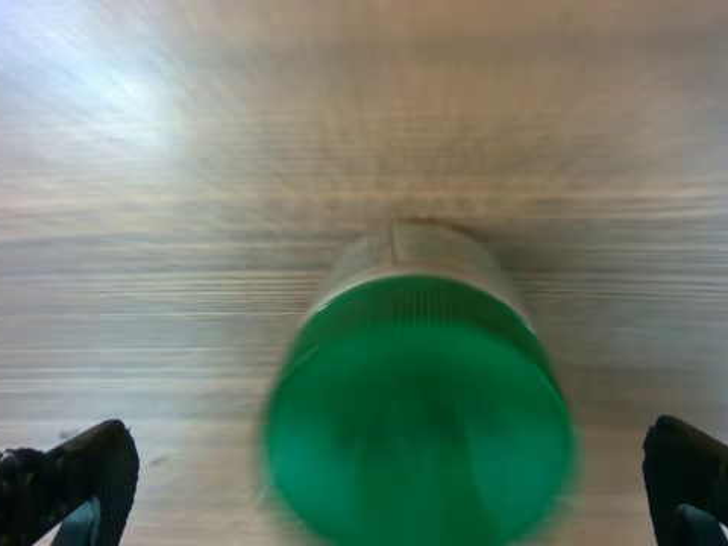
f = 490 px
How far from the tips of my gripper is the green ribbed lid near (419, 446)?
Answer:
0.9 cm
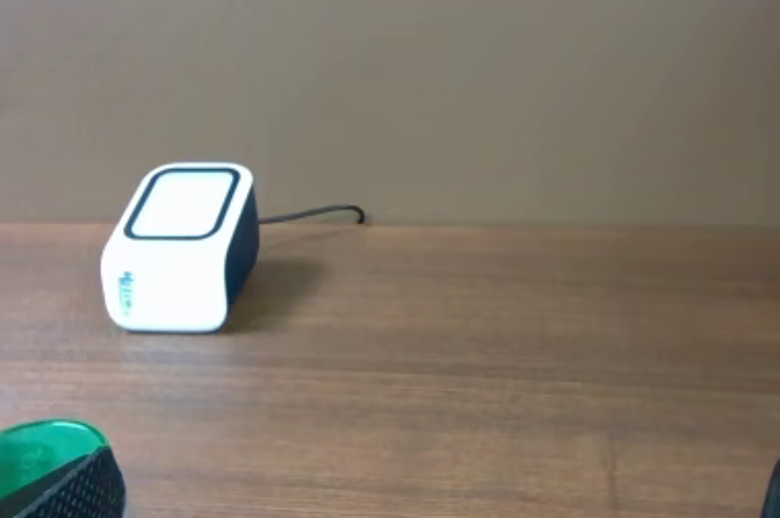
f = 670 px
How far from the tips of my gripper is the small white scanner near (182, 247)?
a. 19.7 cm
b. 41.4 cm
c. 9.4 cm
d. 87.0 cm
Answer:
b. 41.4 cm
